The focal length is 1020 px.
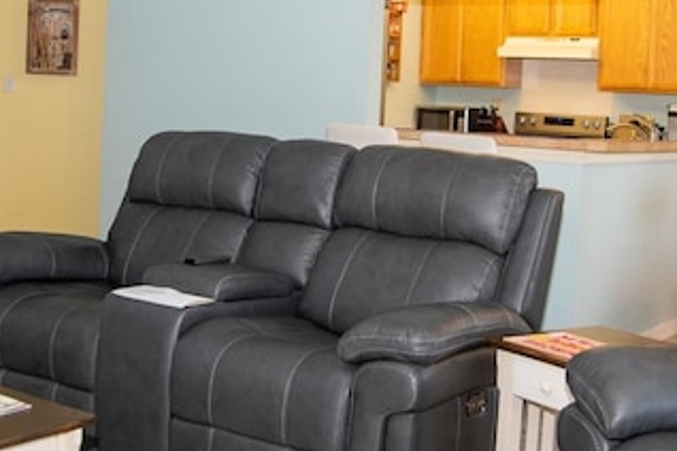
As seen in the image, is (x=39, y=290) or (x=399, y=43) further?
(x=399, y=43)

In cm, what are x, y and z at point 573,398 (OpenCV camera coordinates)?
(57, 41, 248)

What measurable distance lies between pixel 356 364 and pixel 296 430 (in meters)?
0.24

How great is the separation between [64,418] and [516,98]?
631cm

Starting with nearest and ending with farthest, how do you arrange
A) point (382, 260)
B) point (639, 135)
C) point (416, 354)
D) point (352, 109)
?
1. point (416, 354)
2. point (382, 260)
3. point (352, 109)
4. point (639, 135)

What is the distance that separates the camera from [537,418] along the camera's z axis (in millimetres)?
3107

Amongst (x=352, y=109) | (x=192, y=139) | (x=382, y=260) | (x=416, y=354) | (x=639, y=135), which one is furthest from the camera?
(x=639, y=135)

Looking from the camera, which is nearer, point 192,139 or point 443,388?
point 443,388

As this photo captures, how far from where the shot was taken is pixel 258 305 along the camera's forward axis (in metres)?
3.45

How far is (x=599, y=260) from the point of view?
4.85 metres

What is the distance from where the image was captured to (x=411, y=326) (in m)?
2.77

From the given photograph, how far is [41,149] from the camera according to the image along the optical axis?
7705 millimetres

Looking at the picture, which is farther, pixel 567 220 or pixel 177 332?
pixel 567 220

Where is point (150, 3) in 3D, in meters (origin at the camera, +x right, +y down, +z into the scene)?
(-1.12, -1.33, 6.08)

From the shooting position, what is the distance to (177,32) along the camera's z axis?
5.98 m

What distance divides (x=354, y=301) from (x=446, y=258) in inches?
13.5

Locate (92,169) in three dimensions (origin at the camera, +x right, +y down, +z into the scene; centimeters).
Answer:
(-185, -43, 782)

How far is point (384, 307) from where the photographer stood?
3316 mm

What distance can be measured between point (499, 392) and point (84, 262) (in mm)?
1744

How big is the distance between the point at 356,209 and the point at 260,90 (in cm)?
228

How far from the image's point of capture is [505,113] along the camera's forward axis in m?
8.28

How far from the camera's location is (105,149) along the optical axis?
6.40 metres

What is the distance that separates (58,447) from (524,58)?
19.9 ft
